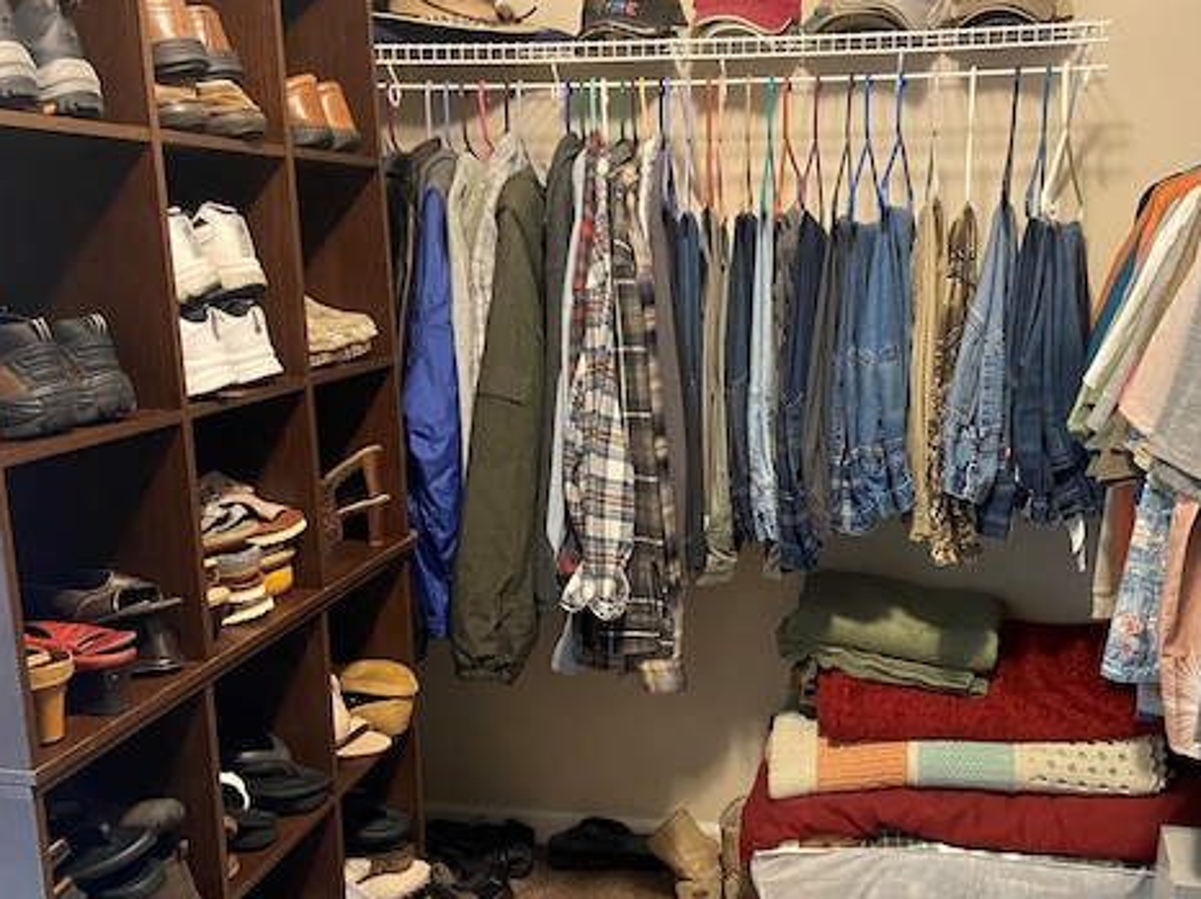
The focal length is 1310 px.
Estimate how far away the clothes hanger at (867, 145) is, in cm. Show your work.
Opposite edges: (872, 78), (852, 221)
Real size parallel to the image plane ≈ 27.8 cm
Size in the image = √((872 - 852)² + (221 - 78)²) = 144 px
Distance from the camera = focal length · real size / size in the image = 1310 · 27.8 / 144 = 252.9 cm
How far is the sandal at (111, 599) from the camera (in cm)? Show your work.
Opposite edges: (22, 599), (181, 599)
Real size parallel to the image plane ≈ 18.0 cm
Size in the image = 181 - 22 = 159 px
Distance from the camera = focal length · real size / size in the image = 1310 · 18.0 / 159 = 148.3 cm
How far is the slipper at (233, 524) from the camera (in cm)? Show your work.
Opposite edges: (201, 526), (258, 525)
Real size parallel to the image plane ≈ 7.5 cm
Size in the image = √((258 - 201)² + (526 - 525)²) = 57 px
Distance from the camera = focal length · real size / size in the image = 1310 · 7.5 / 57 = 172.4 cm
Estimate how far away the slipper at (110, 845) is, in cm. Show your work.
Opposite edges: (48, 837), (158, 837)
Real size parallel to the image plane ≈ 12.5 cm
Size in the image = 158 - 48 = 110 px
Distance from the camera = focal length · real size / size in the image = 1310 · 12.5 / 110 = 148.9 cm
